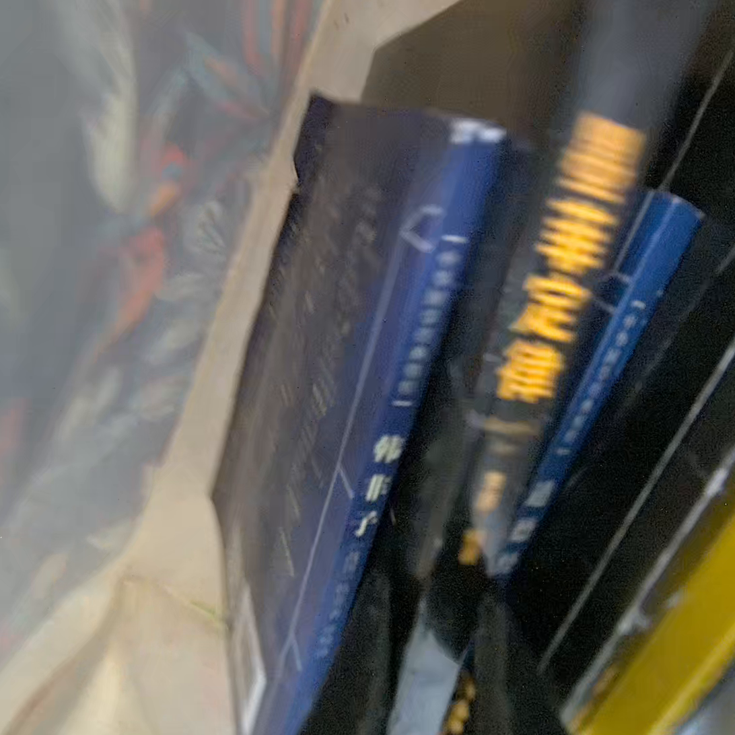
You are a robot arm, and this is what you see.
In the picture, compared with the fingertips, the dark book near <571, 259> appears higher.
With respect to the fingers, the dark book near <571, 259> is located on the right.
